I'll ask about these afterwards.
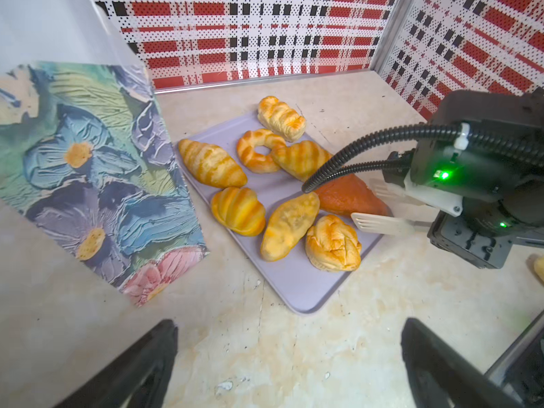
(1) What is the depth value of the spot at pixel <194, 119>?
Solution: 51.3 centimeters
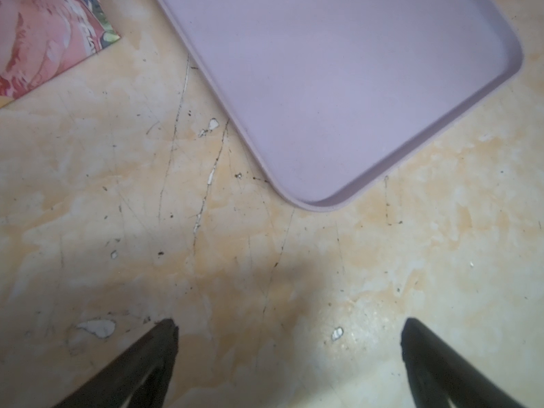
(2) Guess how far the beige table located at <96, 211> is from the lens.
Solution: 13.1 centimeters
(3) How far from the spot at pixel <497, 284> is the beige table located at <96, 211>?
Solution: 26.3 centimeters
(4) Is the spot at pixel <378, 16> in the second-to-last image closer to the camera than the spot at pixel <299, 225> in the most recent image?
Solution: no
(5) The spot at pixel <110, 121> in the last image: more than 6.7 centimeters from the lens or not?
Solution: yes
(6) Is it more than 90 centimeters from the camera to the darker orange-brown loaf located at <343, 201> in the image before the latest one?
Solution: no
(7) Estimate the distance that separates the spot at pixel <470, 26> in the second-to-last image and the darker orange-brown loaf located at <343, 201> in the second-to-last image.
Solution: 56.8 centimeters
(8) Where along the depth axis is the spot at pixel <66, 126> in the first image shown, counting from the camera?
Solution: 14.7 centimeters
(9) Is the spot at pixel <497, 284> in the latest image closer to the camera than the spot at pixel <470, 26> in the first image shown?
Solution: yes
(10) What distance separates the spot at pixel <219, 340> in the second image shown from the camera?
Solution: 12.7 centimeters
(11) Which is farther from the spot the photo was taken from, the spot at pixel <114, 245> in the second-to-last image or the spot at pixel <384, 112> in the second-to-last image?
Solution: the spot at pixel <384, 112> in the second-to-last image
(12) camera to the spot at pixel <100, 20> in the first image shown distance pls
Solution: 15.6 centimeters
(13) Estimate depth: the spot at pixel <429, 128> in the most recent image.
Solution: 17.1 centimeters
